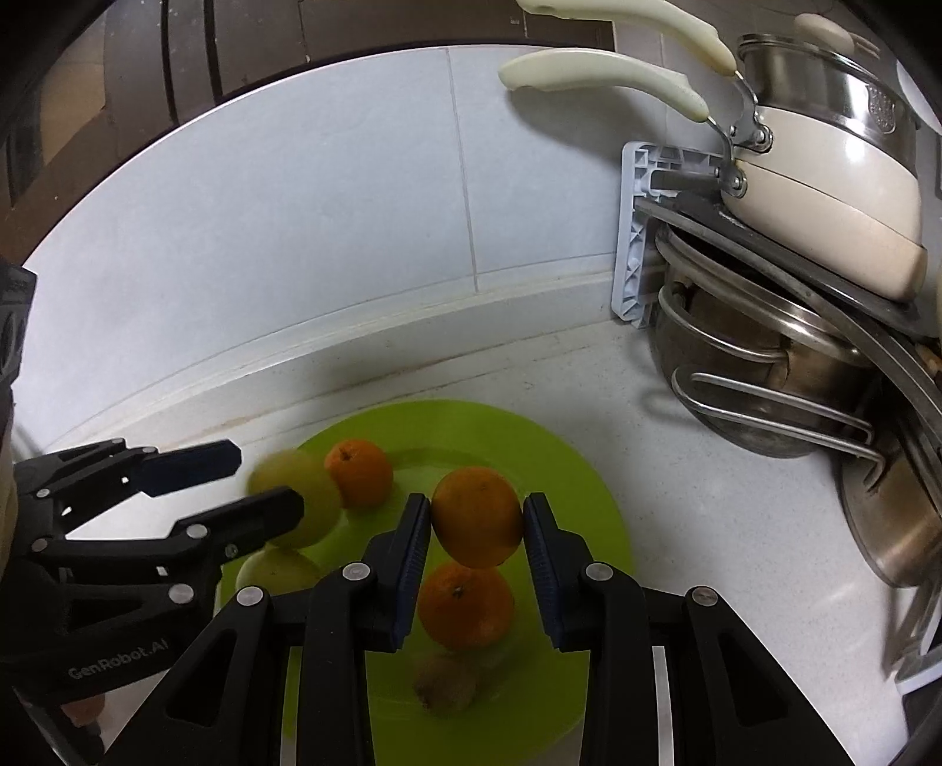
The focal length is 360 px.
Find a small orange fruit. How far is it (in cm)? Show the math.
Position in the image: (358, 466)
Edge pixels: (345, 440), (377, 505)
Span in pixels = √((377 - 345)² + (505 - 440)²) = 72 px
Actual span ≈ 4.0 cm
Depth = focal length × actual span / span in pixels = 360 × 4.0 / 72 = 20.0 cm
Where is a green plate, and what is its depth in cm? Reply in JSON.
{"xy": [531, 695], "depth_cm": 11.6}
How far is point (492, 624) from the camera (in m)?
0.127
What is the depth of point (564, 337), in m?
0.310
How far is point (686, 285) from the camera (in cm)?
18.8
